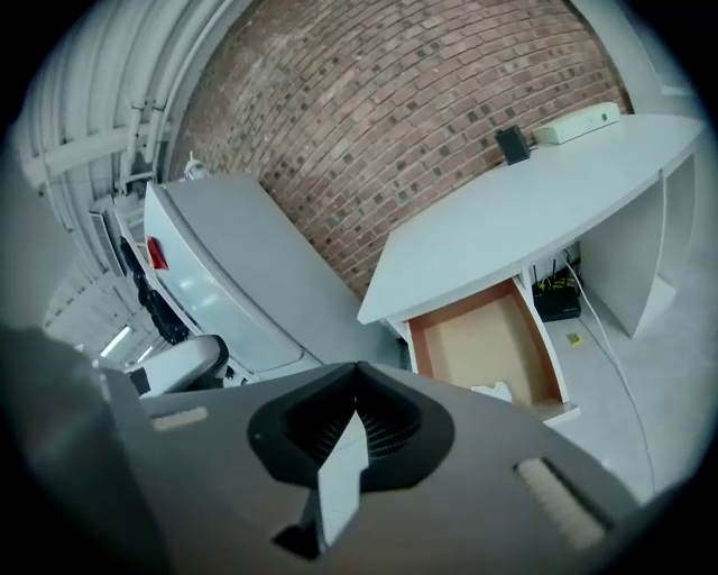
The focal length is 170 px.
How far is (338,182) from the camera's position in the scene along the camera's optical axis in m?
0.78

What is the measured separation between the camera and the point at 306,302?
0.73 m

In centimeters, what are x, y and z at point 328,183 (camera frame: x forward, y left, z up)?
(79.7, 14.7, 51.4)

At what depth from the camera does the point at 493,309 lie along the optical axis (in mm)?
387

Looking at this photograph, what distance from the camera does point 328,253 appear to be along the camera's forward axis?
3.390 feet

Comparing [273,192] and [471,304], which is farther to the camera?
[273,192]

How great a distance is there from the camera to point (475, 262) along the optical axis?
0.889 feet

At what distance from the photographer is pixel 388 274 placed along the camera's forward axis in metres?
0.48

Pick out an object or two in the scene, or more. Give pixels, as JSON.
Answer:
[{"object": "red-brown brick wall", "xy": [393, 113]}, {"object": "long cream box", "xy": [578, 120]}]

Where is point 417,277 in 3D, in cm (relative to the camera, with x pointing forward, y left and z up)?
(36.5, -13.7, 1.2)

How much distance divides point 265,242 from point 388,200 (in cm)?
60.9

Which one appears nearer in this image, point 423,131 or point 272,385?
point 272,385

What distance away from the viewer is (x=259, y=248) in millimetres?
649

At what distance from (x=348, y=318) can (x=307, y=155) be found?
88.7cm

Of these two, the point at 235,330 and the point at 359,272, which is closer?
the point at 235,330

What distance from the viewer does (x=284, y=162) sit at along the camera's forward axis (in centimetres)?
77.7

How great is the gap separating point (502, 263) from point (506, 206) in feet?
0.74

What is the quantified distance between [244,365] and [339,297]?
0.69 metres
